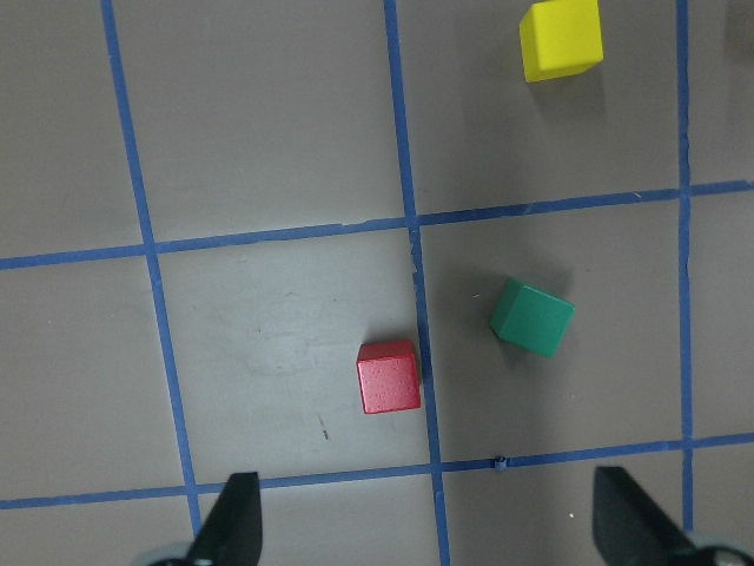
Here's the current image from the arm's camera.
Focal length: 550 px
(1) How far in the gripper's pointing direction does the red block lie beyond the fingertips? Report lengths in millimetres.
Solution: approx. 294 millimeters
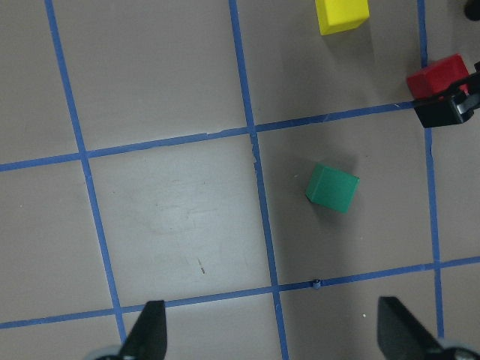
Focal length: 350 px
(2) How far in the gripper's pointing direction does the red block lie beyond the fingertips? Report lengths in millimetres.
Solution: approx. 274 millimeters
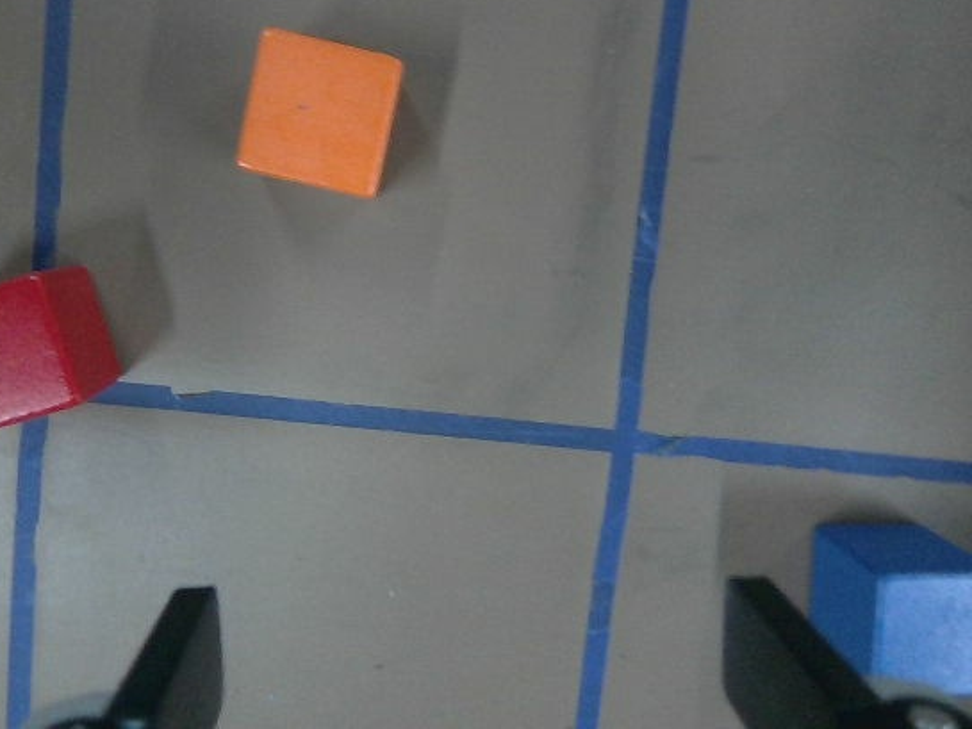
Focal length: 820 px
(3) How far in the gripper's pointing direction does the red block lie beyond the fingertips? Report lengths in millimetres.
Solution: approx. 132 millimeters
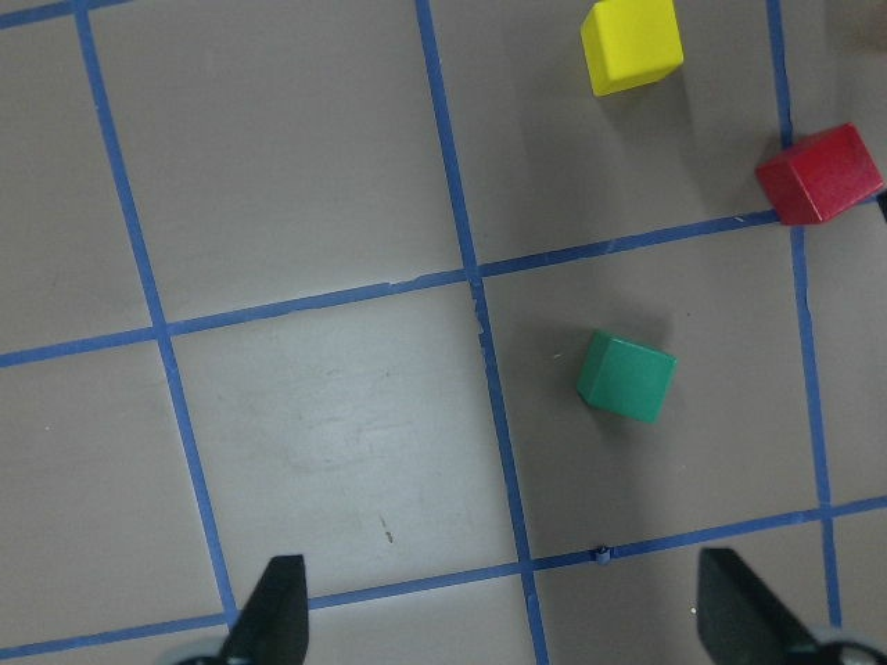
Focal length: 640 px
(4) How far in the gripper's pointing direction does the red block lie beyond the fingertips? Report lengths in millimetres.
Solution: approx. 272 millimeters
